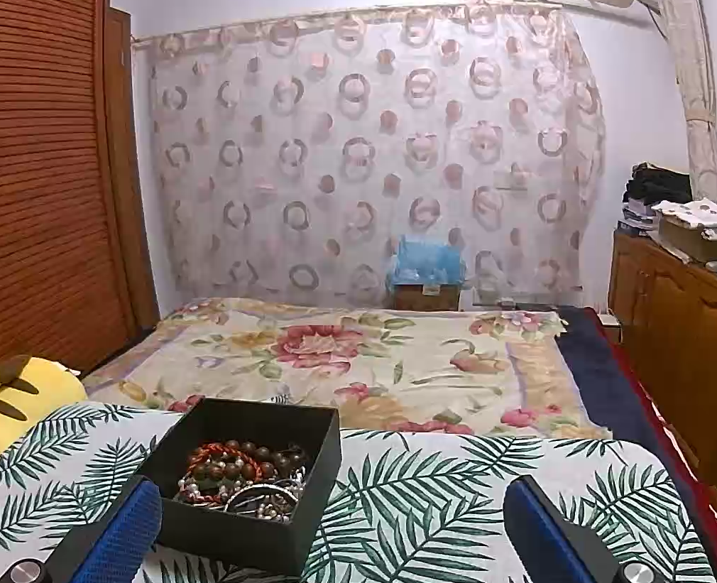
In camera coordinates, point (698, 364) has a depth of 1.21 meters.
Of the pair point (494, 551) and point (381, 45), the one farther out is point (381, 45).
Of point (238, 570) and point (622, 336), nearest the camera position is point (238, 570).
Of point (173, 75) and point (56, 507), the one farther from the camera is point (173, 75).
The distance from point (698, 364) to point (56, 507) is 1.76 meters.
